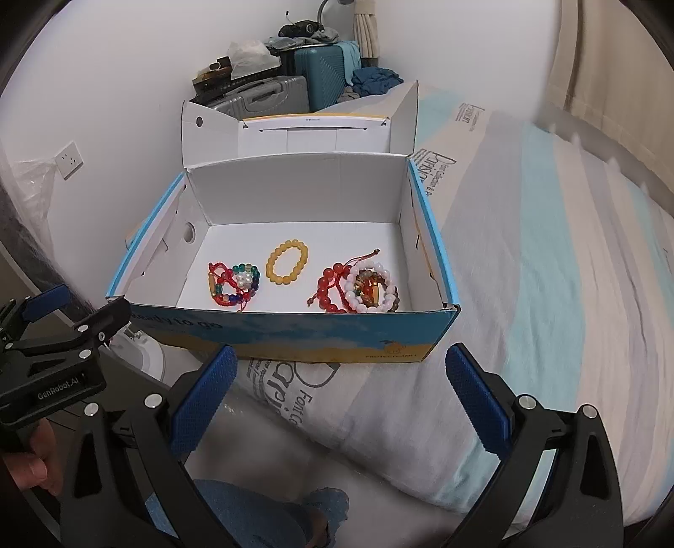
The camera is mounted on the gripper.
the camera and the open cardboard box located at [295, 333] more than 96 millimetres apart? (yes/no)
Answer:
yes
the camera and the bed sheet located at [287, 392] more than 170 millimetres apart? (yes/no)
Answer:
yes
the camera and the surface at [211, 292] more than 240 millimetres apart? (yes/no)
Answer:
yes
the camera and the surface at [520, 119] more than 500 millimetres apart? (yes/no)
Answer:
yes
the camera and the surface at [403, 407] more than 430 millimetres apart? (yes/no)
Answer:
no
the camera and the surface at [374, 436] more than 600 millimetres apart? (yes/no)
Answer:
no
